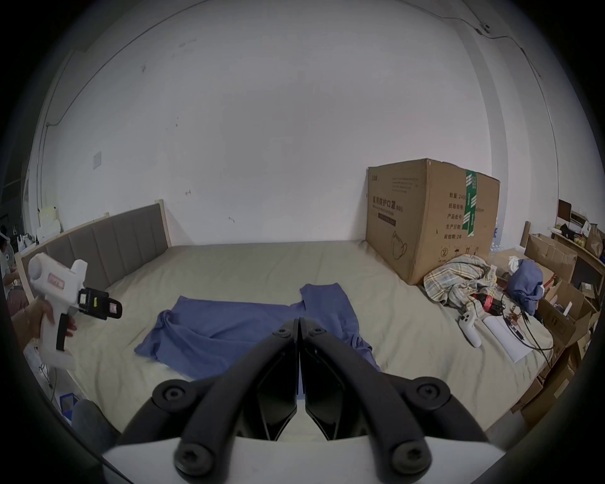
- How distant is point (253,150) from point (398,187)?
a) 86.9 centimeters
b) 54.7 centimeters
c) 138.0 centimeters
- a)
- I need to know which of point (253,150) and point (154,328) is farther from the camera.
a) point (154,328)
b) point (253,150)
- b)
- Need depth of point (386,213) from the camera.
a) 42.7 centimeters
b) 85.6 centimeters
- b)
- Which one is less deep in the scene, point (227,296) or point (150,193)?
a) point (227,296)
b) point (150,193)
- a)
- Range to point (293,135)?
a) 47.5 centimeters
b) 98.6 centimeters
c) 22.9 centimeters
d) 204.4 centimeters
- b)
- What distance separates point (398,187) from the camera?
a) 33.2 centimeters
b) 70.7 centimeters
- b)
